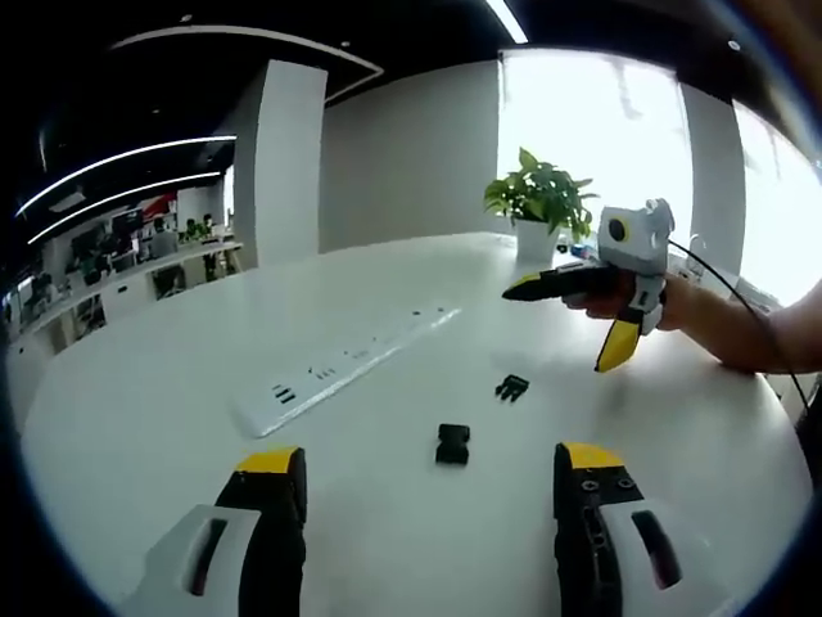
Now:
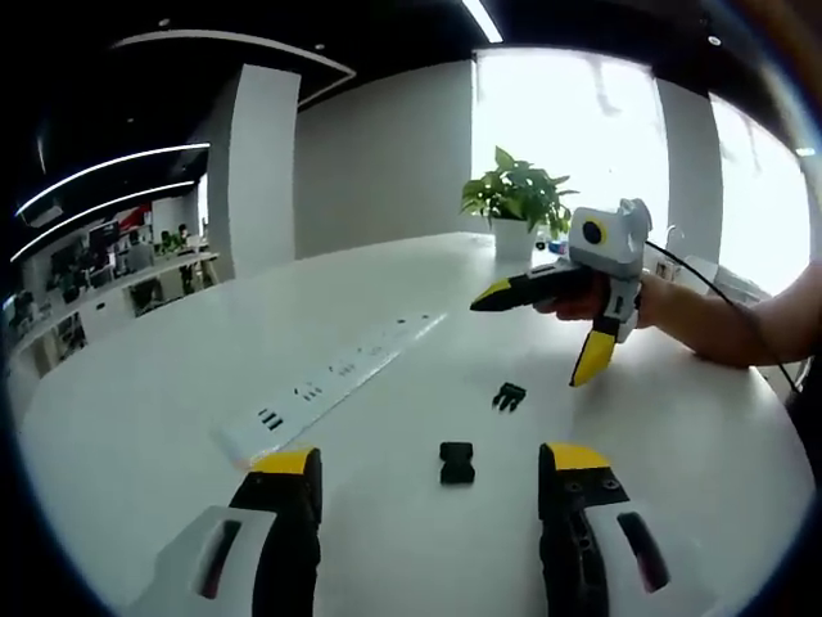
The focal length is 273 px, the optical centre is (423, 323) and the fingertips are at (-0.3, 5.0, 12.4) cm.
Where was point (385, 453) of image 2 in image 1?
[387, 431]
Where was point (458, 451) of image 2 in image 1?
[455, 433]
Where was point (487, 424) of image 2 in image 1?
[491, 414]
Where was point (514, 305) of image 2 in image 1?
[543, 297]
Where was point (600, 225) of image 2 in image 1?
[625, 223]
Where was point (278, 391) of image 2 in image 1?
[292, 370]
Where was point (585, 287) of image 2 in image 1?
[612, 286]
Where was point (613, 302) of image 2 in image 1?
[638, 296]
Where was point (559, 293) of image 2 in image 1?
[589, 288]
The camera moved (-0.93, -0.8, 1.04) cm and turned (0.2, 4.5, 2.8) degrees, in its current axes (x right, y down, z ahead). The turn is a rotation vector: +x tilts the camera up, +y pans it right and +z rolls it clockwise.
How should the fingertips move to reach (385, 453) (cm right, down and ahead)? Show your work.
In image 1: (387, 431)
Lens distortion: too large to triangulate
Estimated depth ≈ 15.9 cm
Right of the camera ≈ -2.4 cm
Down from the camera ≈ 8.3 cm
From the fingertips = (right, down, depth) - fingertips = (-2.4, 8.3, 15.9) - (-0.3, 5.0, 12.4) = (-2.1, 3.3, 3.5) cm
Between the fingers? no
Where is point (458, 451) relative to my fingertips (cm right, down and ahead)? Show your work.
In image 1: (455, 433)
Lens distortion: too large to triangulate
Estimated depth ≈ 15.4 cm
Right of the camera ≈ 2.1 cm
Down from the camera ≈ 7.9 cm
From the fingertips = (right, down, depth) - fingertips = (2.1, 7.9, 15.4) - (-0.3, 5.0, 12.4) = (2.4, 2.9, 3.0) cm
Between the fingers? no
